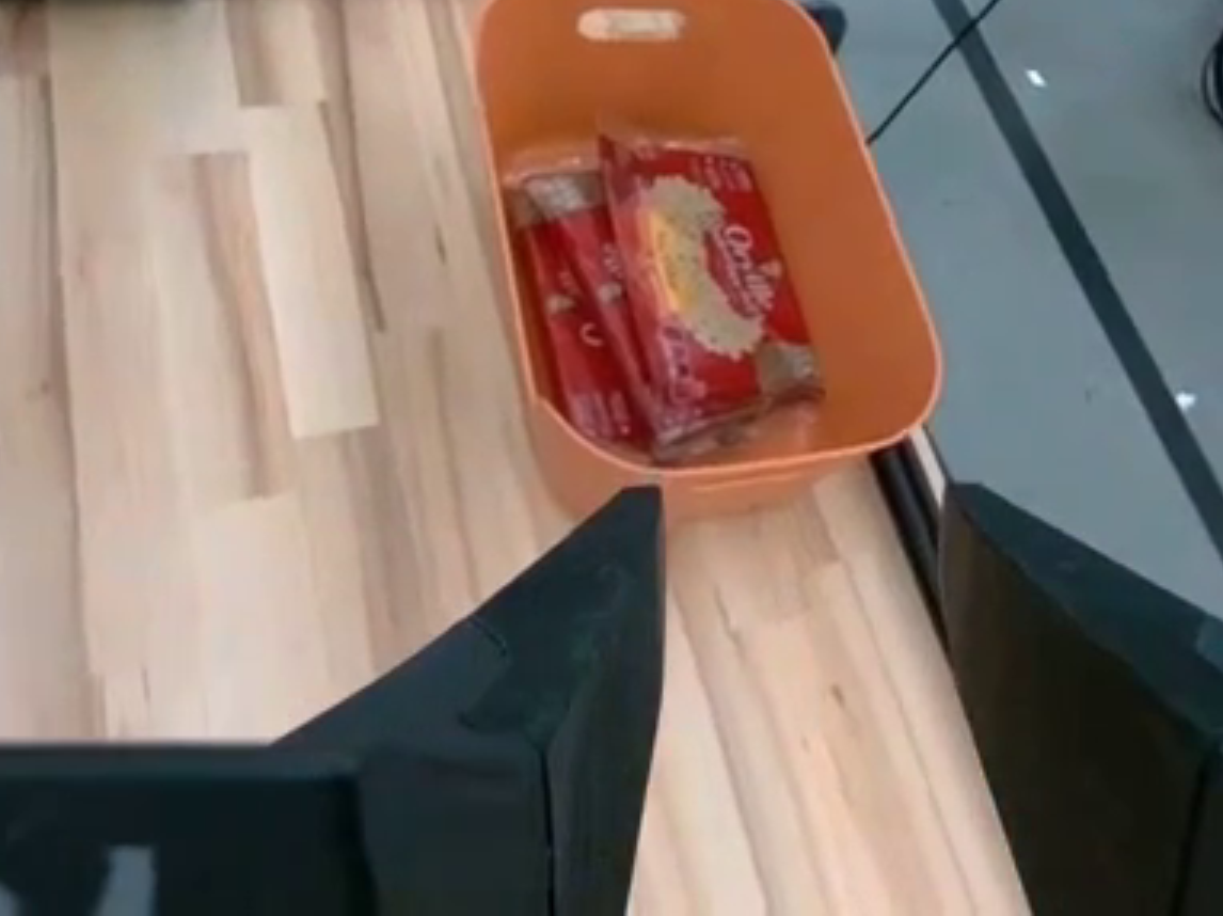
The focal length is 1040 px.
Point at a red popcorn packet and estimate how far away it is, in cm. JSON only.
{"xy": [718, 321], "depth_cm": 52.1}
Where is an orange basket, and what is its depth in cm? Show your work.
Position in the image: (664, 52)
Endpoints: (505, 271), (881, 192)
Size in pixels = √((881 - 505)² + (271 - 192)²) = 384 px
True size ≈ 20.8 cm
Distance = focal length × true size / size in pixels = 1040 × 20.8 / 384 = 56.3 cm
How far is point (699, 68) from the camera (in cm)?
60.3
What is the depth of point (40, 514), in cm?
45.6
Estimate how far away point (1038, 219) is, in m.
1.951
